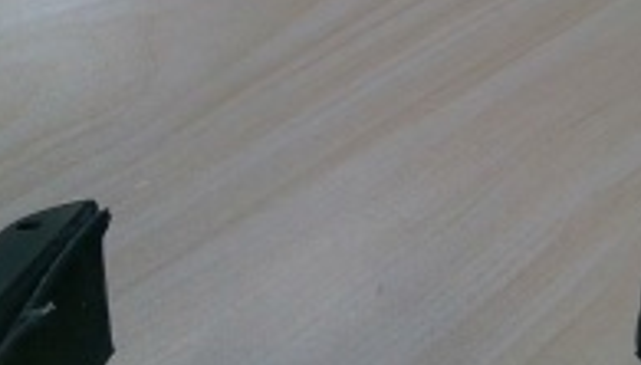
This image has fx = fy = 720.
Input: Estimate the distance between the camera and the surface at (x=511, y=350).
Output: 14.5 centimeters.
Input: In this image, is the surface at (x=133, y=300) over 33 centimeters away from the camera? (Y/N)
Output: N.
Input: If I drew a straight line from the surface at (x=70, y=54) to the surface at (x=4, y=261), how long would it be?
Output: 11.0 centimeters.
